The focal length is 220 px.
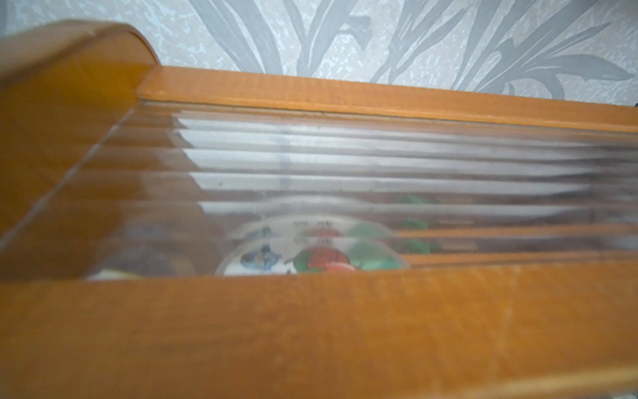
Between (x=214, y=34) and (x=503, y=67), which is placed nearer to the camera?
(x=214, y=34)

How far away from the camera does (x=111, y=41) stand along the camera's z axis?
0.218 ft

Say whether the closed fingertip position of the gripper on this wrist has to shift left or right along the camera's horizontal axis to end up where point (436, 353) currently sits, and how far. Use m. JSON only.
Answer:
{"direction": "right", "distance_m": 0.018}

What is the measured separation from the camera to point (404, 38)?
0.341 metres

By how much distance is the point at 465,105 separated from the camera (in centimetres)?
10.1

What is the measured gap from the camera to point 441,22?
1.094 ft

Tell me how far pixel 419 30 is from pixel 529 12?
0.171 m

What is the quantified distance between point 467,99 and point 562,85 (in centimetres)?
53.7

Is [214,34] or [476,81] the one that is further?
[476,81]

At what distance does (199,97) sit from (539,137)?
0.142 meters

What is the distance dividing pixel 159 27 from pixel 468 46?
458 millimetres

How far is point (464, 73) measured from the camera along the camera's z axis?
1.280 feet

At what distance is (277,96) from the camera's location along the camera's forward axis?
0.287 feet

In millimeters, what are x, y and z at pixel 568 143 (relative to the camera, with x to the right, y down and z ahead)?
(109, -22, 97)

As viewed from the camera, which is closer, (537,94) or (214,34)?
(214,34)

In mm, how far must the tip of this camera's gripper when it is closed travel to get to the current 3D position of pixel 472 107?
113

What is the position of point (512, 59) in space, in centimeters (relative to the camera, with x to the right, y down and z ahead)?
(33.5, -22.4, 38.3)

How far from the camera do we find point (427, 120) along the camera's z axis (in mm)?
96

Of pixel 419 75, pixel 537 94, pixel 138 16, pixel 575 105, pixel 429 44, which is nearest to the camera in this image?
pixel 575 105

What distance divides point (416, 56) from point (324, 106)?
362 mm

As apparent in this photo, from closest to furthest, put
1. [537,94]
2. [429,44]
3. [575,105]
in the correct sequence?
[575,105] → [429,44] → [537,94]

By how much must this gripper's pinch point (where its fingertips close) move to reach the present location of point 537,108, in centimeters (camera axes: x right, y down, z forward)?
(10.6, -9.1, 1.3)

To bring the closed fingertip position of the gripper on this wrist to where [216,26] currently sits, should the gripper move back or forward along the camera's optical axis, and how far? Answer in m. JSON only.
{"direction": "forward", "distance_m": 0.205}

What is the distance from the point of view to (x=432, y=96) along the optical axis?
0.336 feet

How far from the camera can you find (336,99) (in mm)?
91

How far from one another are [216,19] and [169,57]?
0.283ft

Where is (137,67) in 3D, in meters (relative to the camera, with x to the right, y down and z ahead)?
(-0.064, -0.044, 0.079)
